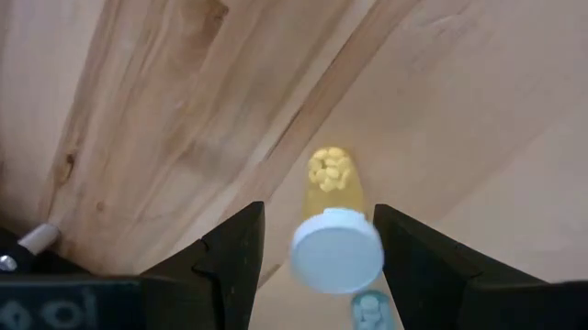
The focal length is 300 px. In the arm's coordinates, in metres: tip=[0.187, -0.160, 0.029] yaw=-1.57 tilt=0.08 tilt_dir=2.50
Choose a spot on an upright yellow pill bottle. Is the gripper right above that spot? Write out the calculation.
Upright yellow pill bottle: at (332, 220)
Spot straight below the gripper: (323, 219)
Offset right in the image ~ 0.001 m
Offset up in the image ~ 0.015 m
Image right, in the arm's axes = (cos(yaw), sin(yaw)) = (cos(-1.57), sin(-1.57)) = (0.001, -1.000)
Image up, in the arm's axes = (-sin(yaw), cos(yaw)) = (1.000, 0.001)
Move = offset right * image right + offset up * image up = 0.001 * (0.001, -1.000) + 0.015 * (1.000, 0.001) = (0.015, -0.001) m
Goal = tip + move = (0.187, -0.160) + (0.015, -0.001) = (0.202, -0.161) m
Distance to move = sqrt(0.015**2 + (-0.001)**2) = 0.015 m
Lined up (within 0.02 m)? 0.015 < 0.02, so yes
